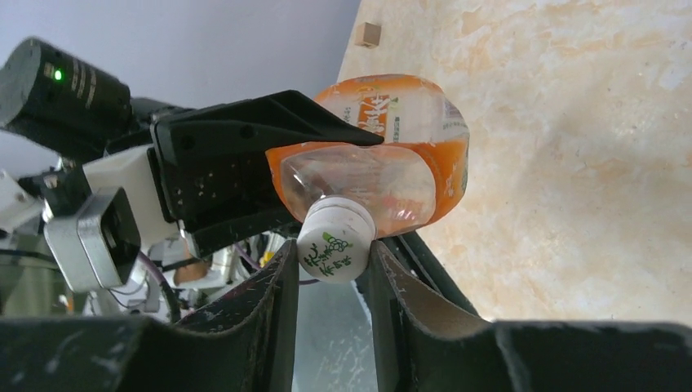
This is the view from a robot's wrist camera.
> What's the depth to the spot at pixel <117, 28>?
It's about 60.3 cm away.
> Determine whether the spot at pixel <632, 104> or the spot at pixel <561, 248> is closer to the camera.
The spot at pixel <632, 104> is closest.
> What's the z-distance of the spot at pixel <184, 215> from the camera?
I'd say 21.0 cm.
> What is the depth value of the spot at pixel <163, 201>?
I'd estimate 20.9 cm.
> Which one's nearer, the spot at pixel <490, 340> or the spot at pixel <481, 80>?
The spot at pixel <490, 340> is closer.
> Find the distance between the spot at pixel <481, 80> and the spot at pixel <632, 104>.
approx 15.3 cm
